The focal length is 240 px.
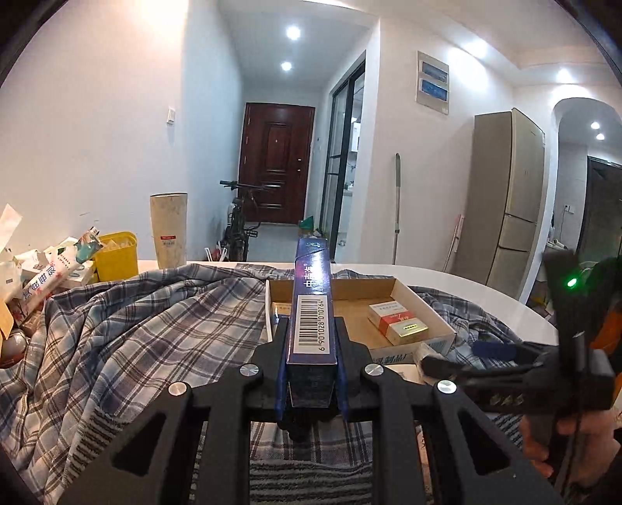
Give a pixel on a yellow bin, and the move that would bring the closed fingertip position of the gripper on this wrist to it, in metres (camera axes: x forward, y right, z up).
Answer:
(116,254), offset (0.193, -0.347, 0.049)

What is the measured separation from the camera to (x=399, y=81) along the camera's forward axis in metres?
1.264

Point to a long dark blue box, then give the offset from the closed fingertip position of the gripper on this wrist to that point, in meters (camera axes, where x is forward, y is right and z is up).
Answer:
[311,306], offset (-0.026, 0.001, 0.015)

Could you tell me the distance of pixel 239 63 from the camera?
220.4 cm

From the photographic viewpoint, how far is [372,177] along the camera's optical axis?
4.950 feet

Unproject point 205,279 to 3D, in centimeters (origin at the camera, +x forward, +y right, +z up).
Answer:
(38.3, -18.2, -2.9)

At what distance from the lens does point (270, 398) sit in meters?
0.064

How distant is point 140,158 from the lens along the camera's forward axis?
2.587 feet

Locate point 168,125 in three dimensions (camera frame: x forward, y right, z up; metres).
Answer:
(0.978, -0.781, 0.750)

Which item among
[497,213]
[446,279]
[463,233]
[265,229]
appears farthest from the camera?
[265,229]

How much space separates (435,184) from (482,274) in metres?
0.789

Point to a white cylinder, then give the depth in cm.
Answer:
(168, 229), 40.3 cm

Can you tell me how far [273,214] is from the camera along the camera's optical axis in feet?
13.661

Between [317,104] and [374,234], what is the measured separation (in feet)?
10.426

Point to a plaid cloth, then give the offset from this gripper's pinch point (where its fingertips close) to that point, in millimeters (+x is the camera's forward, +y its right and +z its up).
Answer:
(136, 330), offset (110, -226, -54)

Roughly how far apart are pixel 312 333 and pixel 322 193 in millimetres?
3310

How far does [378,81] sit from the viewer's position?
1.264 metres

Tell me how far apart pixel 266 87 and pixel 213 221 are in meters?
2.681

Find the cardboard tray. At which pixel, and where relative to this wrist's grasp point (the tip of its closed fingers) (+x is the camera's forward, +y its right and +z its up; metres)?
[420, 307], offset (0.217, 0.174, -0.037)

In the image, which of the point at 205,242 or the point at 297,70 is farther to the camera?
the point at 297,70

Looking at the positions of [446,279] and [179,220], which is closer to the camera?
[179,220]

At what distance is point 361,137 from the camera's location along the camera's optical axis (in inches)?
63.23
